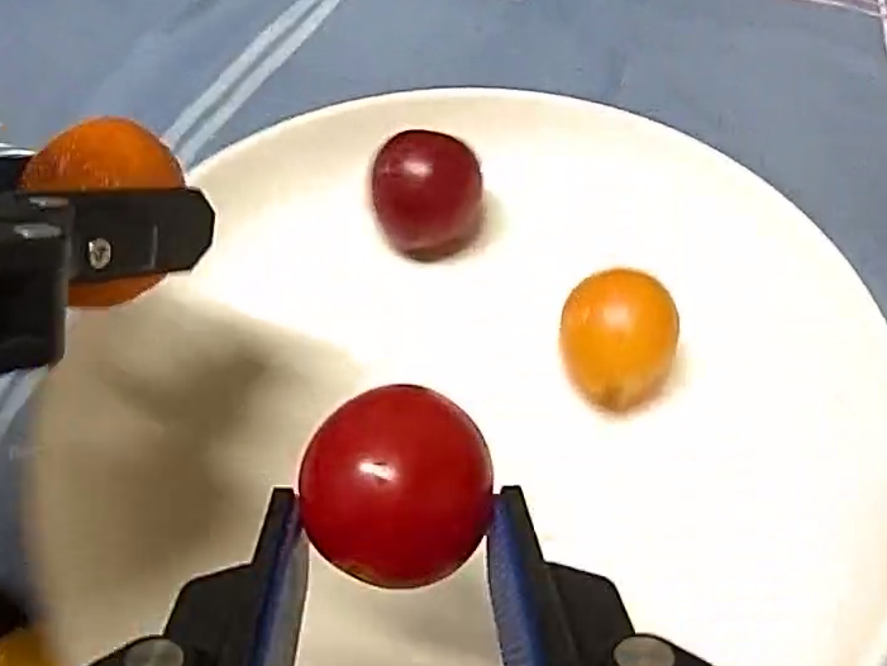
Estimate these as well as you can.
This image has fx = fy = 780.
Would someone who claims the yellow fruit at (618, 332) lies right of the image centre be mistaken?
no
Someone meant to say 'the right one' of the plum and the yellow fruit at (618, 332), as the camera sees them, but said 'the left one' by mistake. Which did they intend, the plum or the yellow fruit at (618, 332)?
the yellow fruit
